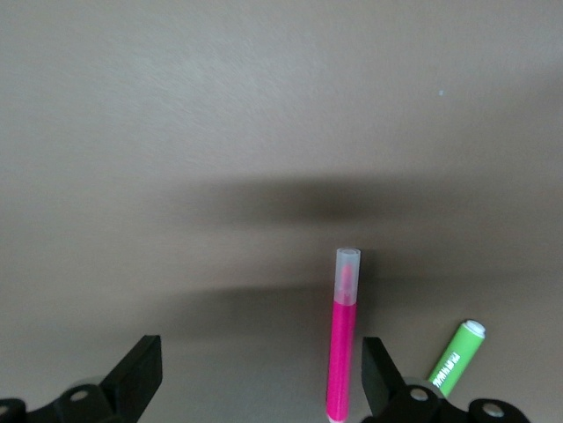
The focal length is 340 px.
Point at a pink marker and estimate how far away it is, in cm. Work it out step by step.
Pixel: (341, 338)
Opposite edges: (331, 334), (353, 336)
Apparent size = sqrt((353 - 331)**2 + (336 - 334)**2) = 22 px
Physical size ~ 1.5 cm
Depth = focal length * physical size / apparent size = 340 * 1.5 / 22 = 23.2 cm
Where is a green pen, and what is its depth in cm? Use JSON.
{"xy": [456, 359], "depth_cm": 23.1}
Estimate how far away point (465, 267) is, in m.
0.23
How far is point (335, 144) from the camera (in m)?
0.21
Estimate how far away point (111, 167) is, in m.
0.21
